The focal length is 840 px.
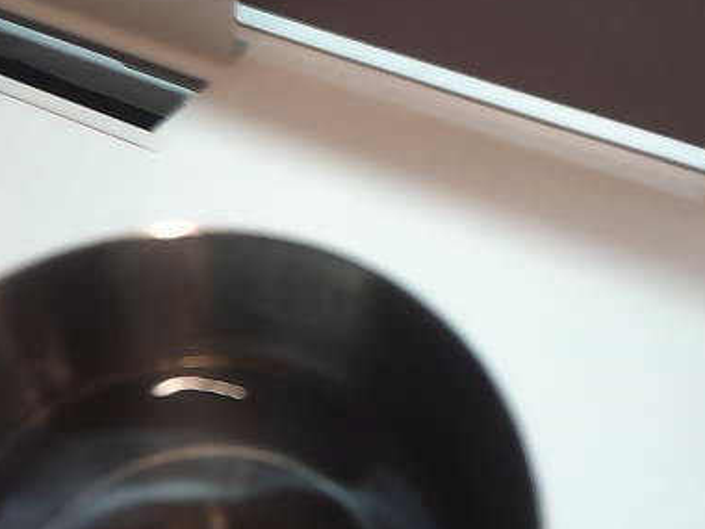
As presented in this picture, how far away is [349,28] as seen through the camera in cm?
54.2

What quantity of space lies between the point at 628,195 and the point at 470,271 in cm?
12.2

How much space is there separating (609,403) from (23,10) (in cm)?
46.4

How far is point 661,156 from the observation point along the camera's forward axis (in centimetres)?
52.2

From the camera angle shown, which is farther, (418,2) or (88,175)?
(418,2)

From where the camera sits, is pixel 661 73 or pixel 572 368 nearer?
pixel 572 368

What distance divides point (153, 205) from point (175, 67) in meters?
0.14

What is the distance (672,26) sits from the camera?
0.45 m

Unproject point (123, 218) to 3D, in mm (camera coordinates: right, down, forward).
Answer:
(-119, -24, 436)

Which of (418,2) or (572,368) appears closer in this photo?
(572,368)

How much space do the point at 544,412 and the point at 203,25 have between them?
13.03 inches

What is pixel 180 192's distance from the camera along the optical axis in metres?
0.46

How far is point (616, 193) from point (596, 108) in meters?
0.06

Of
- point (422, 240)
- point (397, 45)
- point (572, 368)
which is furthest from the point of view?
point (397, 45)

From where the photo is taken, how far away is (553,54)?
49.5 centimetres

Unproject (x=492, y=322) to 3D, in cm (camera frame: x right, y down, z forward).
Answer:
(6.8, 2.8, 41.0)

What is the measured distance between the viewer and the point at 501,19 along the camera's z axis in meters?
0.49

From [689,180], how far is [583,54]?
3.94 inches

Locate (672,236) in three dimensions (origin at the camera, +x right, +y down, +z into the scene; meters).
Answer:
(0.175, -0.015, 0.469)

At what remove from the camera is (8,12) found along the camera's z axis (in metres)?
0.58

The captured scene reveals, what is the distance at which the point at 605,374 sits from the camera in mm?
394

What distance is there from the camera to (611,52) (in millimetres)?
479

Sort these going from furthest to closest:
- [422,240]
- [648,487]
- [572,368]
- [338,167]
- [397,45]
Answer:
1. [397,45]
2. [338,167]
3. [422,240]
4. [572,368]
5. [648,487]
